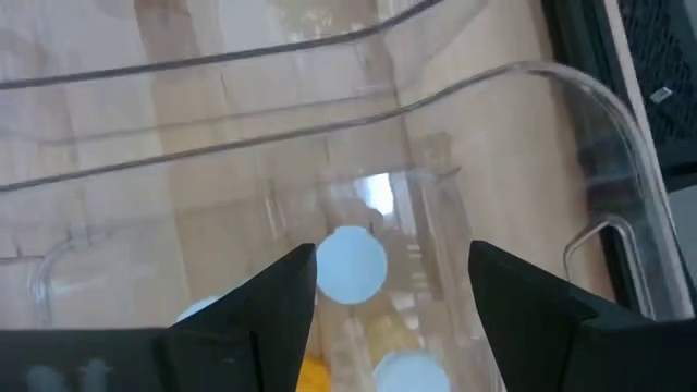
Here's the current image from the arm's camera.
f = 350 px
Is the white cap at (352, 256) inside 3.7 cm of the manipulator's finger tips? yes
